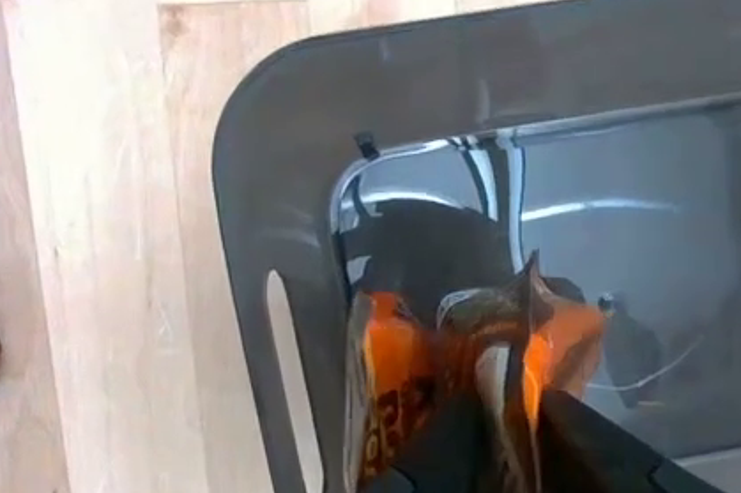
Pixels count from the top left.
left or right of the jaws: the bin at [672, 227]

right

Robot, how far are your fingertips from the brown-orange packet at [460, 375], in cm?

1.2

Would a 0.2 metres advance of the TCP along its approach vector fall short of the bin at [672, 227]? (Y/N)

N.

